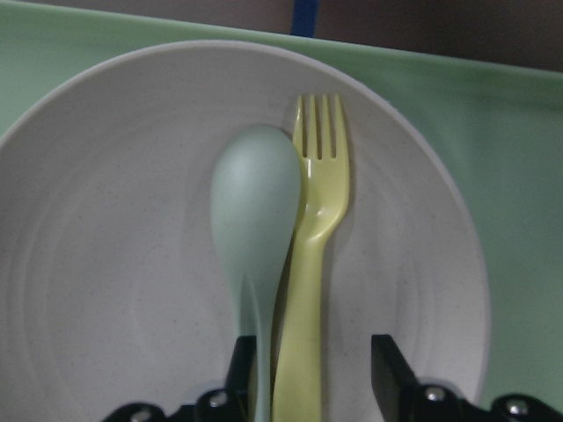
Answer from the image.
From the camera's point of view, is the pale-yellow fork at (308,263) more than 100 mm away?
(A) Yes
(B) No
(A) Yes

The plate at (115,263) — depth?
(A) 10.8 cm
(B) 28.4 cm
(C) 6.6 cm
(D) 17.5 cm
(D) 17.5 cm

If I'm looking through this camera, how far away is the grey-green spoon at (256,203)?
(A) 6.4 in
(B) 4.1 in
(A) 6.4 in

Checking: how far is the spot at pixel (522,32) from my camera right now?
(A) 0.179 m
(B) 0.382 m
(A) 0.179 m

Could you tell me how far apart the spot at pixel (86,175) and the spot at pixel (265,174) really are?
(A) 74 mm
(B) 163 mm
(A) 74 mm

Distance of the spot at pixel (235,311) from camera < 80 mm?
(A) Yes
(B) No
(B) No

